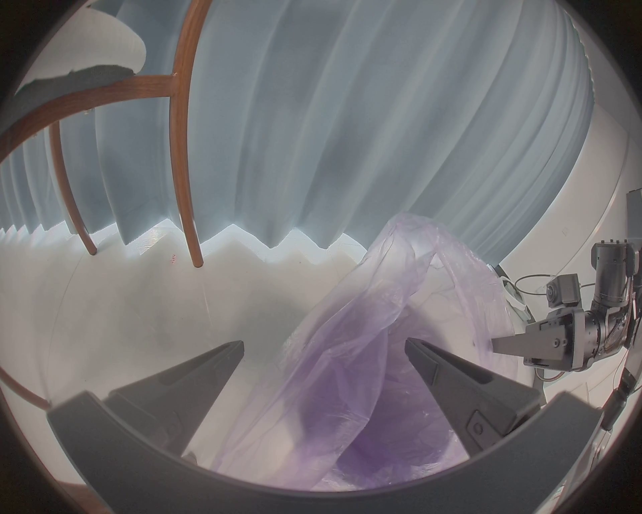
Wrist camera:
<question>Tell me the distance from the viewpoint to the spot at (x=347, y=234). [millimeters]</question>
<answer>Roughly 640 mm.</answer>
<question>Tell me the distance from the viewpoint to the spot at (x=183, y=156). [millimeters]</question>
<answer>Roughly 193 mm.</answer>
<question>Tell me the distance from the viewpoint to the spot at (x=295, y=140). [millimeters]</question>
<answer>Roughly 289 mm.</answer>
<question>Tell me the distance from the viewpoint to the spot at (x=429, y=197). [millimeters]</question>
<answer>Roughly 564 mm.</answer>
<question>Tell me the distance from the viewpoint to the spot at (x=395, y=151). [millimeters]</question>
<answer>Roughly 425 mm.</answer>
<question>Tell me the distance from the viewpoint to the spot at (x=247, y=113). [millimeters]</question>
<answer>Roughly 267 mm.</answer>
